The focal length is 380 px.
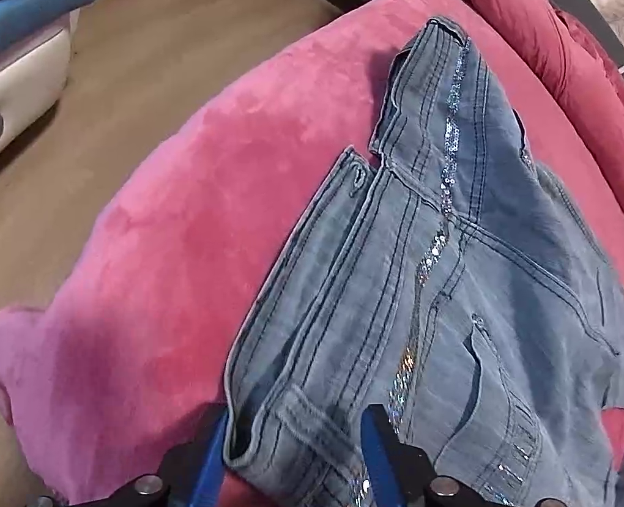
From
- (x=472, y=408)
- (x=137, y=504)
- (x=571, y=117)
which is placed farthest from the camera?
(x=571, y=117)

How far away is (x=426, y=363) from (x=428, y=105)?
18.0cm

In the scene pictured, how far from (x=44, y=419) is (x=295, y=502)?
0.095 metres

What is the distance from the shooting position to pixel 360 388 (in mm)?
137

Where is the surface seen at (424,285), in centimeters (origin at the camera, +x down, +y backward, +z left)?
(1.5, -18.5, -5.7)

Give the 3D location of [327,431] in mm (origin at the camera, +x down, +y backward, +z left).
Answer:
(62, -123, -6)

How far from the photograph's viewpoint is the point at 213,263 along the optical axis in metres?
0.142

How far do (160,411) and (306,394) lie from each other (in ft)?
0.169

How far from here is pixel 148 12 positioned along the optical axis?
2.765ft

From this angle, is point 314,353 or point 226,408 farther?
point 314,353

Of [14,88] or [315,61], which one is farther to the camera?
[14,88]

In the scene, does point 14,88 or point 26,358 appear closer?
point 26,358

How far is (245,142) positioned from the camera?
184mm

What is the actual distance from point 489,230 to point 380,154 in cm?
9.0

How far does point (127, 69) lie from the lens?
0.728 m

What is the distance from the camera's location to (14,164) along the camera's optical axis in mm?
517

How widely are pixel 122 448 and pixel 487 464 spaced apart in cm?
16.3

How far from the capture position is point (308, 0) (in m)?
1.301

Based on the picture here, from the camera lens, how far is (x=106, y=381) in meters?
0.104

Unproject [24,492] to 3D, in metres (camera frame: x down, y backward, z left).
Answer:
(0.327, -0.342, 0.423)

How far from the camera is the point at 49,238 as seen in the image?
1.680 ft

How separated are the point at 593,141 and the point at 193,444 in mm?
1089

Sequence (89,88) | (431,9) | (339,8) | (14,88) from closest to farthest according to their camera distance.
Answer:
(14,88), (431,9), (89,88), (339,8)
